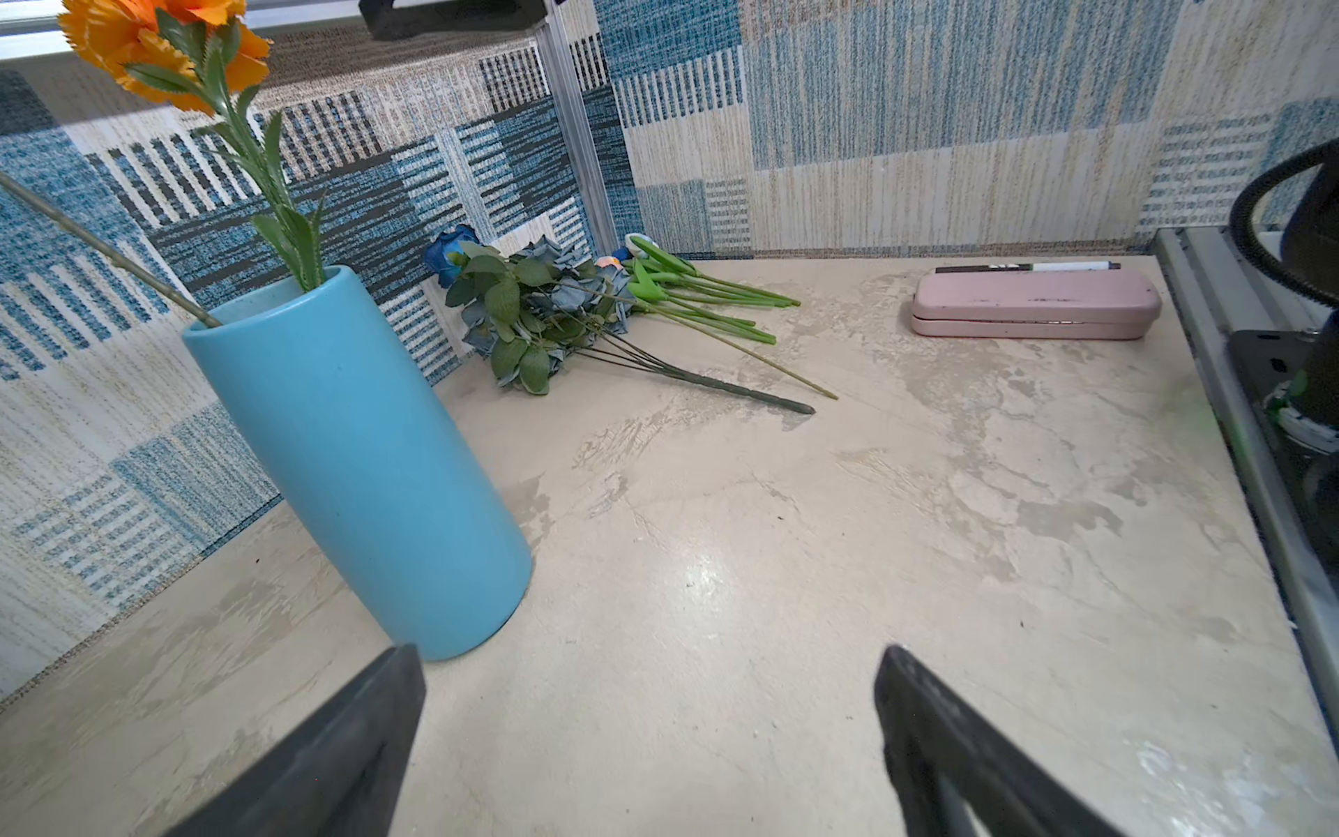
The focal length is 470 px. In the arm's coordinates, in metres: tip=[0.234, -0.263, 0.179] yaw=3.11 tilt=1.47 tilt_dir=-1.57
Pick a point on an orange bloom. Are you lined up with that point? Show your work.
Orange bloom: at (114, 36)
Going straight down, the gripper lands: below the picture
Gap right in the picture ~ -0.190 m
Gap up in the picture ~ 0.200 m
Picture right, in the arm's axes = (cos(yaw), sin(yaw)) = (cos(3.11), sin(3.11)) = (-1.000, 0.032)
Picture up, in the arm's axes = (-sin(yaw), cos(yaw)) = (-0.032, -1.000)
Move = gap right * picture right + gap up * picture up = -0.190 * (-1.000, 0.032) + 0.200 * (-0.032, -1.000) = (0.184, -0.206) m
Goal = tip + move = (0.234, -0.263) + (0.184, -0.206) = (0.418, -0.469) m
Distance to move = sqrt(0.184**2 + (-0.206)**2) = 0.276 m
Lined up (within 0.02 m)? 0.276 >= 0.02, so no
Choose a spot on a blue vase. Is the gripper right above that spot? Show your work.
Blue vase: at (341, 420)
Going straight down, the gripper lands: below the picture
Gap right in the picture ~ -0.142 m
Gap up in the picture ~ 0.131 m
Picture right, in the arm's axes = (cos(yaw), sin(yaw)) = (cos(3.11), sin(3.11)) = (-1.000, 0.032)
Picture up, in the arm's axes = (-sin(yaw), cos(yaw)) = (-0.032, -1.000)
Move = gap right * picture right + gap up * picture up = -0.142 * (-1.000, 0.032) + 0.131 * (-0.032, -1.000) = (0.138, -0.136) m
Goal = tip + move = (0.234, -0.263) + (0.138, -0.136) = (0.372, -0.399) m
Distance to move = sqrt(0.138**2 + (-0.136)**2) = 0.194 m
Lined up (within 0.02 m)? 0.194 >= 0.02, so no
